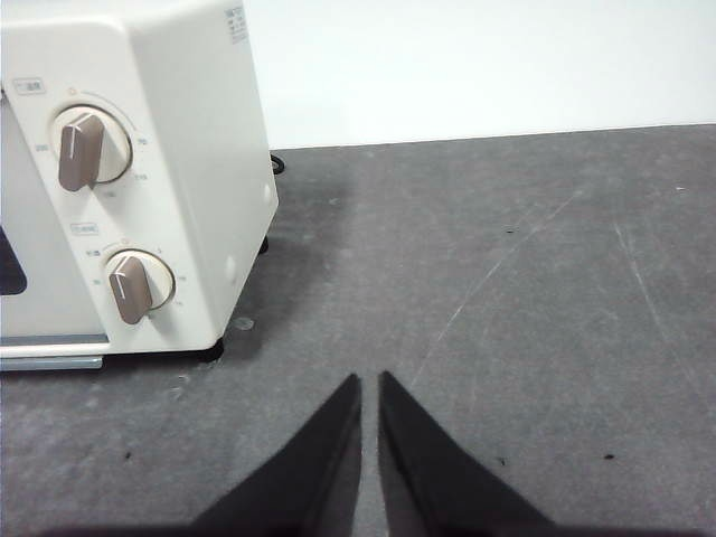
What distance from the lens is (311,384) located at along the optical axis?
0.305m

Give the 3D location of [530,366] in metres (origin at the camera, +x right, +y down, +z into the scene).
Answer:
(0.099, 0.060, 0.306)

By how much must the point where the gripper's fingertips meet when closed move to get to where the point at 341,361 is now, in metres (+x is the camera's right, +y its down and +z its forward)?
(-0.017, 0.031, 0.199)

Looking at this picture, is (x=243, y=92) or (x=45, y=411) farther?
(x=243, y=92)

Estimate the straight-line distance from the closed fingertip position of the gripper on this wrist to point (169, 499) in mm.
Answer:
176

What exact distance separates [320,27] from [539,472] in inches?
22.63

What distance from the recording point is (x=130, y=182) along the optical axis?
243 mm

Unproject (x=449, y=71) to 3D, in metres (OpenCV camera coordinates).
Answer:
(0.107, -0.255, 0.659)

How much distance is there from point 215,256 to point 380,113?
454 mm

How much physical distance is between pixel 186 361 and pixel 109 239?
10.4 cm

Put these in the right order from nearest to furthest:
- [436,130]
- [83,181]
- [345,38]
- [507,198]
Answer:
[83,181], [507,198], [345,38], [436,130]

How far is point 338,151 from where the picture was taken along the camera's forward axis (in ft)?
2.245

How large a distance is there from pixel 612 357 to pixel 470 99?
46.2 centimetres

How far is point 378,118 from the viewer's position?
2.267 ft

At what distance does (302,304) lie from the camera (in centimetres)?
37.8

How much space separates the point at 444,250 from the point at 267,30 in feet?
1.292

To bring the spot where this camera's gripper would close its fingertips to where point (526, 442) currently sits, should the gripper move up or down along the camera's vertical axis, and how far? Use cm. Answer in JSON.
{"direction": "down", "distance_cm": 6.0}

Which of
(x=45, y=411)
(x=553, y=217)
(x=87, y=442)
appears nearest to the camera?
(x=87, y=442)

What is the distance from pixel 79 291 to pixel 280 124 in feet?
1.535

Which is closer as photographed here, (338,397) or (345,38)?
(338,397)

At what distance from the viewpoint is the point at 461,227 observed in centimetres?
47.2

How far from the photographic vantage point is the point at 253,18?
628 mm

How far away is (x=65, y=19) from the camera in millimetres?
208

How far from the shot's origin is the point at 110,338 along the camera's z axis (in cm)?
29.5

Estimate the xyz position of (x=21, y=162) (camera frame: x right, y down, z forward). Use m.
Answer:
(-0.166, -0.050, 0.243)

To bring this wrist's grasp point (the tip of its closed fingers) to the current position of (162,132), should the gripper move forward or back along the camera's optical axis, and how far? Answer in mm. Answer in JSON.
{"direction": "forward", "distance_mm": 113}

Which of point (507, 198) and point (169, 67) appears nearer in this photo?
point (169, 67)
